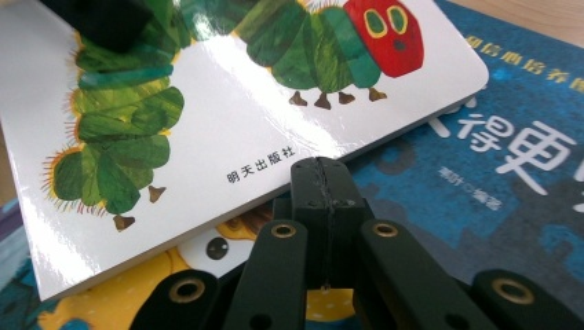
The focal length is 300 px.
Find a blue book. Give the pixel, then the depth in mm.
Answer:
(484,138), 116 mm

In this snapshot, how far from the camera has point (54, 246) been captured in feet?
0.284

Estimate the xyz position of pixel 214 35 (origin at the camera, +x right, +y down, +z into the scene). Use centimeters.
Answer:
(-2.8, -4.8, 10.9)

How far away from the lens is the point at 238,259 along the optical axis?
107 millimetres

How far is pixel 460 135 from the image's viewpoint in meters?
0.118

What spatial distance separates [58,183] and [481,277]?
0.375 feet

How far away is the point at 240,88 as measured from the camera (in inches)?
4.01

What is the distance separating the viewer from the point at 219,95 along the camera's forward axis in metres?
0.101

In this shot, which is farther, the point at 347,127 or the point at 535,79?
the point at 535,79

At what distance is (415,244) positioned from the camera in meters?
0.063

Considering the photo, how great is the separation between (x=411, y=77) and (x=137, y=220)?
100 mm

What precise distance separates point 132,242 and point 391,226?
0.072 meters

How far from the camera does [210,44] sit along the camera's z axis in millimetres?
108

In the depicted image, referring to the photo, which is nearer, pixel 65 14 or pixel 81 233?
pixel 81 233

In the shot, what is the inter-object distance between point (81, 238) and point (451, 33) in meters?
0.145

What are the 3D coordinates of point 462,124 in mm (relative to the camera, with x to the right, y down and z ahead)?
(69, -16, 120)

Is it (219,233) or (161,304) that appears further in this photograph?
(219,233)

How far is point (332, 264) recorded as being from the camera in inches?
2.90
